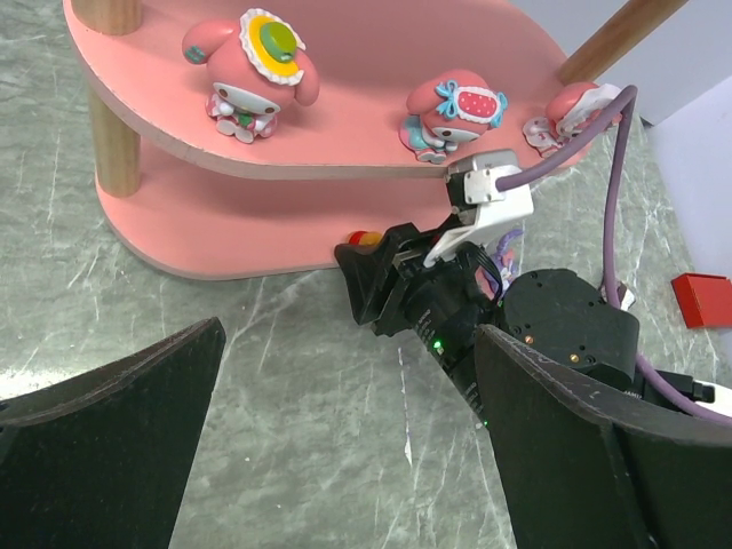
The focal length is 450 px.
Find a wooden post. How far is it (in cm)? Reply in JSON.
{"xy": [636, 20], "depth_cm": 33.5}
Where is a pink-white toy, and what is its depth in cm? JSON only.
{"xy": [260, 68], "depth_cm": 18.3}
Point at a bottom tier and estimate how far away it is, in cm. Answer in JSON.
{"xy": [199, 223], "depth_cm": 37.8}
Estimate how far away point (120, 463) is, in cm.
8.9
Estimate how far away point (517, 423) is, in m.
0.11
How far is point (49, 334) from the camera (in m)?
0.33
